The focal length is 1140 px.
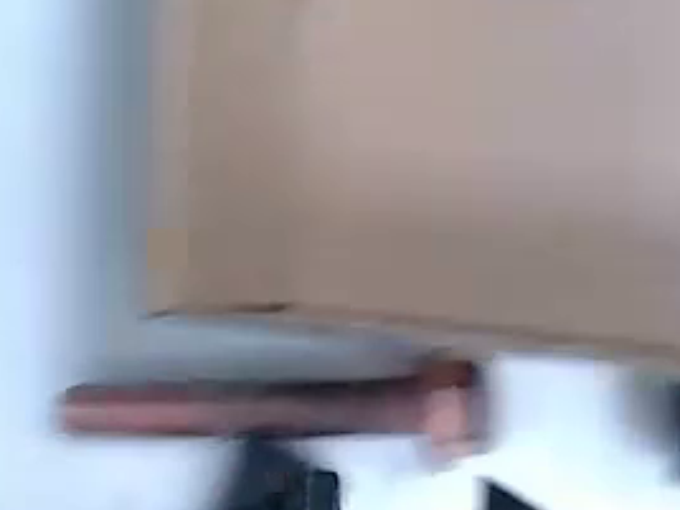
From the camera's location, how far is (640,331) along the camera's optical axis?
7.12 inches

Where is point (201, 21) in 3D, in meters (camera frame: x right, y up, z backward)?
(-0.019, 0.032, -0.165)

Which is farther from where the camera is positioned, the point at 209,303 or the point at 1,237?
the point at 1,237

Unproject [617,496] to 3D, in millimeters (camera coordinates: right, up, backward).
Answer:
(46, -40, -184)

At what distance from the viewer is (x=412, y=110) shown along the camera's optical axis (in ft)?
0.631

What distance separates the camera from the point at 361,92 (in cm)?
19.4

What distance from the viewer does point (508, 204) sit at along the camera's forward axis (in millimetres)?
188

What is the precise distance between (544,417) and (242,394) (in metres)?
0.051

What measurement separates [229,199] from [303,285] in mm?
27

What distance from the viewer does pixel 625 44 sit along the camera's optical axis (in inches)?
7.26

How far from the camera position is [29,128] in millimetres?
211

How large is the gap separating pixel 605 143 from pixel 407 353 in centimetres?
4.7

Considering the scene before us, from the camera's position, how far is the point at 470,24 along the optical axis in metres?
0.191

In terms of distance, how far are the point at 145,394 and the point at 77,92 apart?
0.055 m

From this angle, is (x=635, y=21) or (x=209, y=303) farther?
(x=635, y=21)

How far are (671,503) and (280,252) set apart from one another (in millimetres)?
76

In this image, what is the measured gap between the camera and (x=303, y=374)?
19.6 centimetres

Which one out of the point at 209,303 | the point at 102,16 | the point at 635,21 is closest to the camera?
the point at 209,303

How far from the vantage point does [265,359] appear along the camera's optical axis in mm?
199

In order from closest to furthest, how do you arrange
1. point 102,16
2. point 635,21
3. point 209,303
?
point 209,303, point 635,21, point 102,16

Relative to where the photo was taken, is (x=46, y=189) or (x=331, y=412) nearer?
(x=331, y=412)

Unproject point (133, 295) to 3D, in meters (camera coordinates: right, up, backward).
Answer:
(-0.036, -0.007, -0.205)

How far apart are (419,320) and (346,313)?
0.012 m
